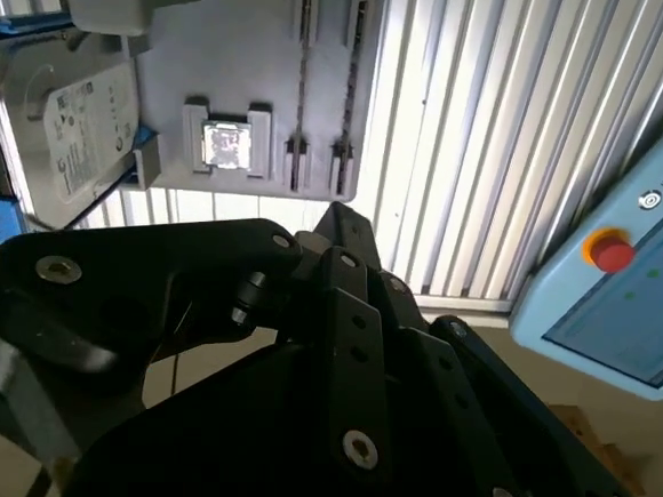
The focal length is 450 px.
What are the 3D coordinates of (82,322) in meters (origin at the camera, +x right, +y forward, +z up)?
(-0.036, 0.065, -0.011)

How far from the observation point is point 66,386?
0.214 feet

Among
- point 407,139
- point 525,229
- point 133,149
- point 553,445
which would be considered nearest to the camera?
point 553,445

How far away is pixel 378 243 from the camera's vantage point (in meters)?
0.414

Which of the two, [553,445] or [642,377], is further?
[642,377]

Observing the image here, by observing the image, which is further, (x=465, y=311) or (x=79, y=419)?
(x=465, y=311)

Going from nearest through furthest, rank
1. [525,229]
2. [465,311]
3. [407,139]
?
[407,139] < [525,229] < [465,311]

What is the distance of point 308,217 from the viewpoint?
0.397 metres

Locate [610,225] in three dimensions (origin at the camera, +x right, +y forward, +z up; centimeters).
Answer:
(23.0, 37.0, 1.9)

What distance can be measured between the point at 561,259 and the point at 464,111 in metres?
0.156

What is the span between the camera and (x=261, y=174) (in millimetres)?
358

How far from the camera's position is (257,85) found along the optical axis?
1.079 feet

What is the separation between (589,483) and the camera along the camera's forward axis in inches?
3.12

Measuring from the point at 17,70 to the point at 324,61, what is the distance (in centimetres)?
19.0

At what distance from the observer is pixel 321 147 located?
35.4cm

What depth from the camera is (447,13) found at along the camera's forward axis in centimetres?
31.3

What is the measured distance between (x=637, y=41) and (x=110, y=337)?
1.313ft

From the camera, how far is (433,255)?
0.421 m

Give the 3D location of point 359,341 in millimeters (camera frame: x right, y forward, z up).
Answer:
(5, 86, -18)

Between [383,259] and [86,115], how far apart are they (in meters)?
0.267

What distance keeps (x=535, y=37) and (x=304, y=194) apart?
20.8cm

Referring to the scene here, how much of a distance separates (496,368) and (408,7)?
11.20 inches

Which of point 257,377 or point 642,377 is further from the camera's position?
point 642,377
